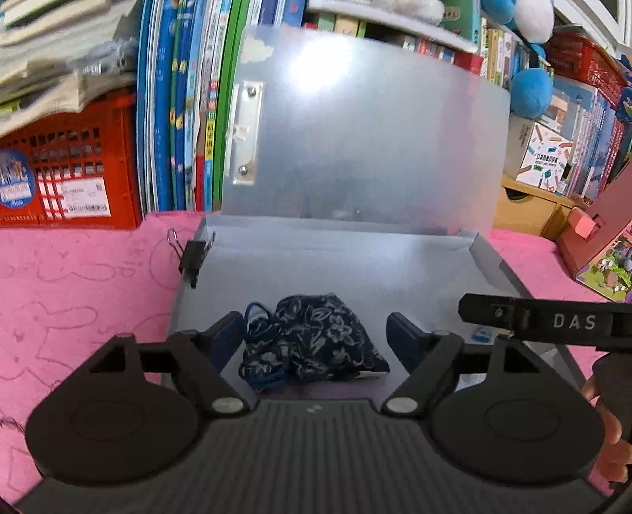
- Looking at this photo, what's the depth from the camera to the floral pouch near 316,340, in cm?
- Maybe 16.0cm.
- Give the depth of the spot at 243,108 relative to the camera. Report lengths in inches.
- 9.5in or so.
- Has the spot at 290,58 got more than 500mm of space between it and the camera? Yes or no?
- No
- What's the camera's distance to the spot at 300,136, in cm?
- 26.3cm.
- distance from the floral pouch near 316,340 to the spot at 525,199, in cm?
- Best guess: 41.4cm.
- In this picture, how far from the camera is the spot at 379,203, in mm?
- Estimated at 304mm.
